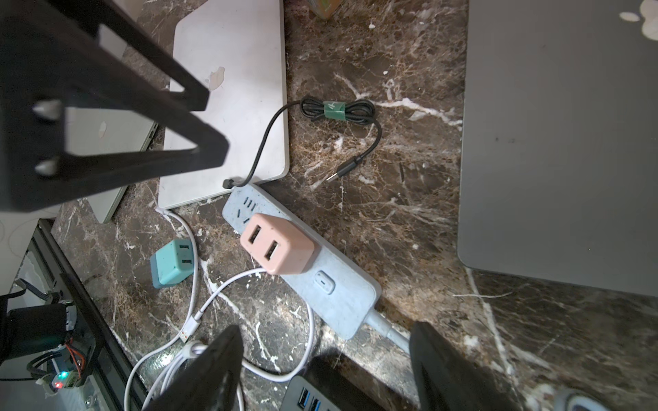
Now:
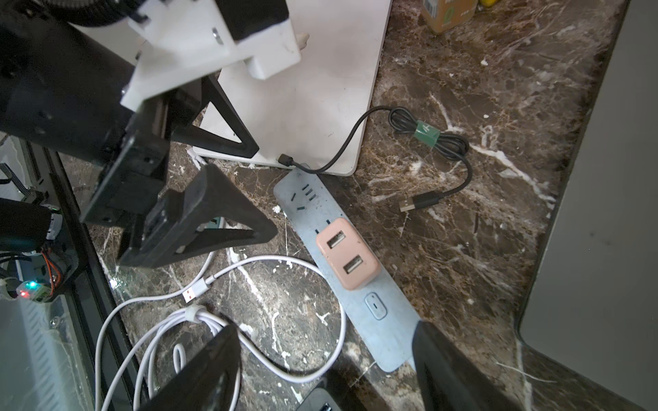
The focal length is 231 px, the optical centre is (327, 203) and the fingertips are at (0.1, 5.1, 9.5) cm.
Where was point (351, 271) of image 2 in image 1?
[271, 257]
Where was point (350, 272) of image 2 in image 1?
[271, 258]
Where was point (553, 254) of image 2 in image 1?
[468, 172]
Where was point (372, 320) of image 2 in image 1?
[324, 296]
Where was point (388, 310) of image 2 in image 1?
[335, 281]
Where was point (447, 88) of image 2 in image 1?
[347, 62]
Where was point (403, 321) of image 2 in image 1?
[350, 286]
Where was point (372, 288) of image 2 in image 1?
[318, 267]
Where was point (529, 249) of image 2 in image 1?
[453, 176]
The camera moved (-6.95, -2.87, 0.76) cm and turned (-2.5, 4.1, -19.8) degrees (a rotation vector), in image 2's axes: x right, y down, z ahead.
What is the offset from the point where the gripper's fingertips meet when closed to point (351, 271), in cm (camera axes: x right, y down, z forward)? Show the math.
In image 1: (271, 257)
Lens distortion: small
With the camera's turn undone = (271, 257) rotated by (2.5, -4.1, 19.8) degrees = (240, 222)
Disparity in x = 240 - 351 = -111 px
Pixels from centre = 240 - 327 = -87 px
Depth = (focal length * move right - pixels from centre * move ahead) / disparity = (231 * (-6.95) - (-87) * 0.76) / (-111) = (-1605.45 - (-66.12)) / (-111) = -1539.33 / (-111) = 13.9 cm
Right of the camera ~ 1.4 cm
Down from the camera ~ 3.8 cm
From the fingertips = (right, down, depth) - fingertips = (1.4, 3.8, 13.9) - (0.1, 5.1, 9.5) = (1.3, -1.3, 4.4) cm
Between the fingers? no
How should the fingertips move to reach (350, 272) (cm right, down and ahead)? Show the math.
In image 1: (271, 258)
Lens distortion: small
With the camera's turn undone = (271, 258) rotated by (2.5, -4.1, 19.8) degrees = (240, 223)
Disparity in x = 240 - 350 = -110 px
Pixels from centre = 240 - 327 = -87 px
Depth = (focal length * move right - pixels from centre * move ahead) / disparity = (231 * (-6.95) - (-87) * 0.76) / (-110) = (-1605.45 - (-66.12)) / (-110) = -1539.33 / (-110) = 14.0 cm
Right of the camera ~ 1.4 cm
Down from the camera ~ 3.9 cm
From the fingertips = (right, down, depth) - fingertips = (1.4, 3.9, 14.0) - (0.1, 5.1, 9.5) = (1.3, -1.2, 4.5) cm
Between the fingers? no
